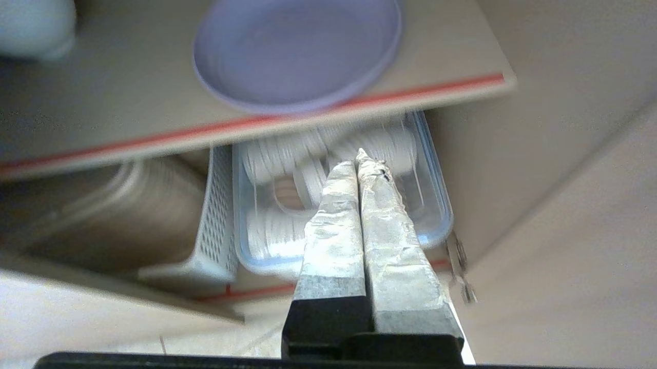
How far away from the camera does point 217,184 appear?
0.587 m

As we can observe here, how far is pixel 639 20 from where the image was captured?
16.3 cm

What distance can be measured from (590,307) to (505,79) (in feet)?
0.637

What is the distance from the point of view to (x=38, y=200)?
1.316 ft

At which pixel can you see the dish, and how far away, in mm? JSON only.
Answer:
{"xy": [297, 50], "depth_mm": 342}

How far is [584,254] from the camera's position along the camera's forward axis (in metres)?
0.234

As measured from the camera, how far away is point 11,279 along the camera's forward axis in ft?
0.789

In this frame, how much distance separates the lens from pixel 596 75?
0.193m

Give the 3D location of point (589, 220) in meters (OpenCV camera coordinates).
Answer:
(0.176, 0.022, 0.221)

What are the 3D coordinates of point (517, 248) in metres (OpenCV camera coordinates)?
(0.188, 0.061, 0.330)

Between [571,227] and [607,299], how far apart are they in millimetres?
52

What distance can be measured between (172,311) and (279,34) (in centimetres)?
37.3

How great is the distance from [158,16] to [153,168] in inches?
7.76

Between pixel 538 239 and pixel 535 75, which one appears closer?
pixel 535 75

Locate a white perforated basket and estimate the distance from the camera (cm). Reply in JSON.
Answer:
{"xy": [212, 216], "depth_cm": 56.0}

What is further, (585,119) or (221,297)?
(221,297)

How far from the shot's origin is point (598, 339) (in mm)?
245

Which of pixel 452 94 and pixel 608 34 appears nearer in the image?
pixel 608 34

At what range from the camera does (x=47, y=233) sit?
1.309 ft
